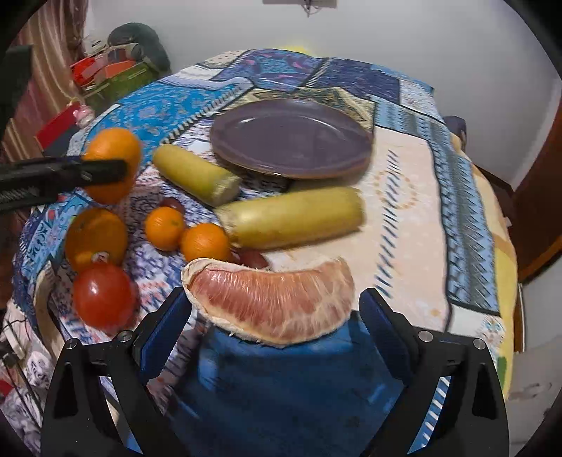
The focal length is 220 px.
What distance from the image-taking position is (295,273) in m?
0.119

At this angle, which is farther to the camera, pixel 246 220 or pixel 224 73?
pixel 224 73

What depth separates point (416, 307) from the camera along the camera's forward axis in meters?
0.133

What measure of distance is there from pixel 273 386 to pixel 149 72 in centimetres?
175.1

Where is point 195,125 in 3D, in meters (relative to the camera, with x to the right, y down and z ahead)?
(-0.111, -0.151, 0.265)

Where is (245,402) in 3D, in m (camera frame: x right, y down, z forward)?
(-0.017, 0.096, 0.095)

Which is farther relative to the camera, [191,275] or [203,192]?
[203,192]

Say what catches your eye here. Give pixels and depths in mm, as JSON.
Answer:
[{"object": "red tomato-like fruit", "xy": [104, 295], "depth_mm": 99}, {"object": "pink pomelo segment", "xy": [270, 302], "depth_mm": 108}]

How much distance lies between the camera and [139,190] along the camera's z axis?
202 millimetres

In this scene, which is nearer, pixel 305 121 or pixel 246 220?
pixel 246 220

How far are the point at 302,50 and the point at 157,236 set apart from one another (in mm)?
1341

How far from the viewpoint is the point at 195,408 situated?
0.088 meters

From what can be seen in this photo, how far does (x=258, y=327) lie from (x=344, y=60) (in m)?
0.674

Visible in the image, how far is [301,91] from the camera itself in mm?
359

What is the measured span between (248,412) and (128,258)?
147mm

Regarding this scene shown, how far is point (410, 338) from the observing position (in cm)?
6.3

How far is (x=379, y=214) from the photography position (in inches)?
7.38

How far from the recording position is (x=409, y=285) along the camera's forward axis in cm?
14.5
